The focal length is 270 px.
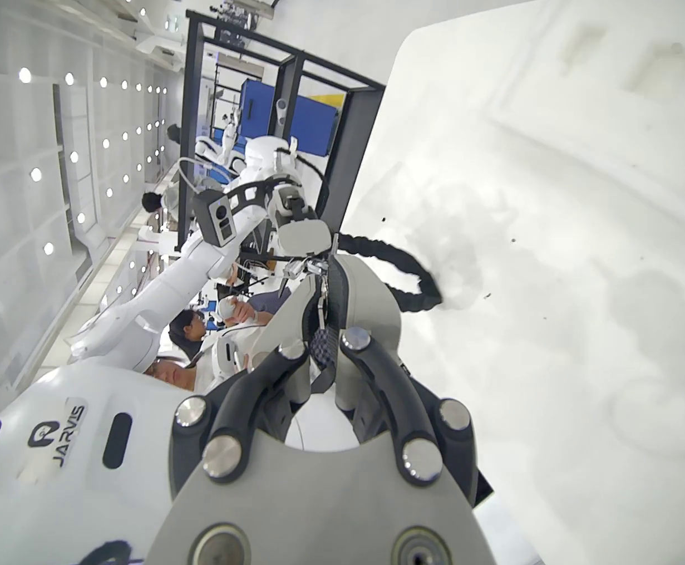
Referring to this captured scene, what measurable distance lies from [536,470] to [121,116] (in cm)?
744.7

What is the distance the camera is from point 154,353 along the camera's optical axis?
0.502 m

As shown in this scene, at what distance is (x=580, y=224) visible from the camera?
296 mm

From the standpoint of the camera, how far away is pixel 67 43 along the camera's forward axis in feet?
10.455

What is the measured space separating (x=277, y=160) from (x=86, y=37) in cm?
641.2

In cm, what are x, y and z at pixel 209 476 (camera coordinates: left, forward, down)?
(2.8, 5.3, 4.1)

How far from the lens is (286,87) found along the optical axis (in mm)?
950

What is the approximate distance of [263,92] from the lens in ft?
5.319

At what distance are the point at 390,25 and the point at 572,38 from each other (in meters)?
1.847

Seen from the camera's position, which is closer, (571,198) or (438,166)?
(571,198)

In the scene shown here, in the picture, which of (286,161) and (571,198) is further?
(286,161)

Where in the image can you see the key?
[322,339]

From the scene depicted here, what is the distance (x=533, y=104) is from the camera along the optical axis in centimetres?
30.5

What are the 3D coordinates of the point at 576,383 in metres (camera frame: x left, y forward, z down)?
(-0.263, 0.293, 0.114)

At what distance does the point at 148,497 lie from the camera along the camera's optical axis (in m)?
0.279

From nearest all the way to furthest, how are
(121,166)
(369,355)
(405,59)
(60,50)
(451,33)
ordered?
(369,355), (451,33), (405,59), (60,50), (121,166)

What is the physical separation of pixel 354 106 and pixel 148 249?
6143 millimetres

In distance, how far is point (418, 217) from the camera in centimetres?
52.5
